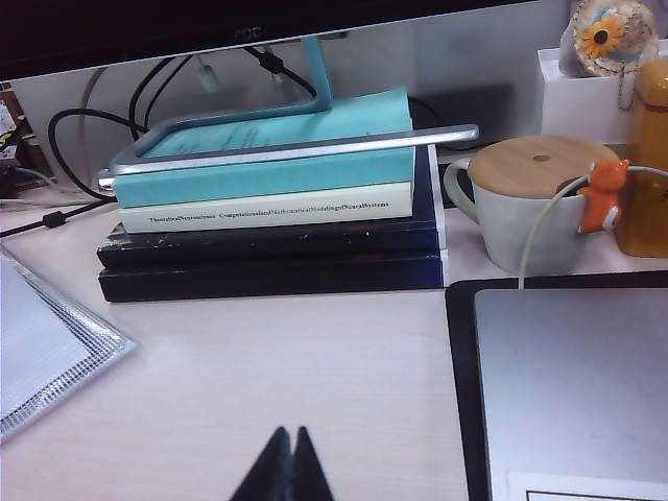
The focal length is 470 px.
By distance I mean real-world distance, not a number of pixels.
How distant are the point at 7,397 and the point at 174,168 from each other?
204 millimetres

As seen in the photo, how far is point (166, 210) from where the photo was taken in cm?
40.1

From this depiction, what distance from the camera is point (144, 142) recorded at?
1.510 feet

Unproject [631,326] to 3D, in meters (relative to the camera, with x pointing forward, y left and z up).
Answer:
(0.276, -0.169, -0.045)

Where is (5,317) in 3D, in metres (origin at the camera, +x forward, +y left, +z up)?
(0.413, 0.290, -0.060)

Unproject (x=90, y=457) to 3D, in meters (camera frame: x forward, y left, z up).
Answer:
(0.274, 0.144, -0.120)

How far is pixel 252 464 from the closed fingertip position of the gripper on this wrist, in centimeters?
18.3

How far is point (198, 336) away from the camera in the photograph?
356mm

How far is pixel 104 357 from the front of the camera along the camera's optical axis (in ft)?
1.136

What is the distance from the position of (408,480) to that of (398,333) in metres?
0.108

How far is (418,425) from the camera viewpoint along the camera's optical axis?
0.263 m

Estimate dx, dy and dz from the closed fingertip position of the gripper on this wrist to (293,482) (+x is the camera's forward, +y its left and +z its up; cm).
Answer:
(-1.5, -0.1, -0.2)

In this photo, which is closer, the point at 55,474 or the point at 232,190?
the point at 55,474

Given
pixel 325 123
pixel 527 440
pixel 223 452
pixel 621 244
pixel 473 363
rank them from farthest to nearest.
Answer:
pixel 325 123
pixel 621 244
pixel 473 363
pixel 223 452
pixel 527 440

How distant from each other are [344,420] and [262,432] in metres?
0.048

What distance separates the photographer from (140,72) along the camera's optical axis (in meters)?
0.561

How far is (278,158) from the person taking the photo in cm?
38.2

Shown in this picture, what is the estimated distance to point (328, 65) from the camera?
0.546m

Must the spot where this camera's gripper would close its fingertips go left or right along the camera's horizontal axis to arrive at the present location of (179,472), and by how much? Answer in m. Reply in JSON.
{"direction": "left", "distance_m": 0.078}

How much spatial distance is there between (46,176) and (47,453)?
0.561m

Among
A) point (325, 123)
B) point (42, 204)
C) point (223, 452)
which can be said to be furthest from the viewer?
point (42, 204)

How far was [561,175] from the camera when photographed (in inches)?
12.87

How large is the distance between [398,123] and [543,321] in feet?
0.685

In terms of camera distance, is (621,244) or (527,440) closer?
(527,440)

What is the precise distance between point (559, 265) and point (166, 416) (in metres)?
0.290

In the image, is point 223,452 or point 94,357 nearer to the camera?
point 223,452

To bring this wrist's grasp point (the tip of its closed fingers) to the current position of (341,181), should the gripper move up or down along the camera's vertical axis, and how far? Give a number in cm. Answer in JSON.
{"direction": "up", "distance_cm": 9.1}
